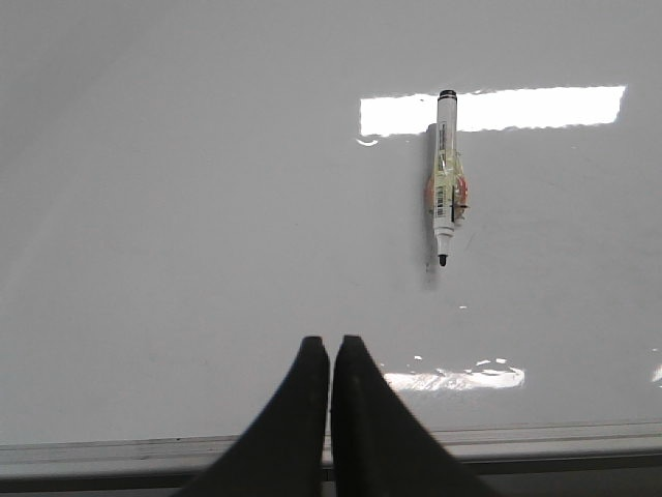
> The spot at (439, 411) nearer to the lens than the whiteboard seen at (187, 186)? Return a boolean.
true
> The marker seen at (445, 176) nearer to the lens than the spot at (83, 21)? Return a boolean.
true
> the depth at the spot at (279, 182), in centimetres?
The camera is 38.9cm from the spot at (279, 182).
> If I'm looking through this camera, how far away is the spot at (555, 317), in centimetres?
It's 35.7cm away.
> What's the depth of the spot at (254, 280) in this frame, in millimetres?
Looks like 361mm.
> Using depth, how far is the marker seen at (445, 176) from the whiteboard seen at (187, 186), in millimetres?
I'd say 191mm.
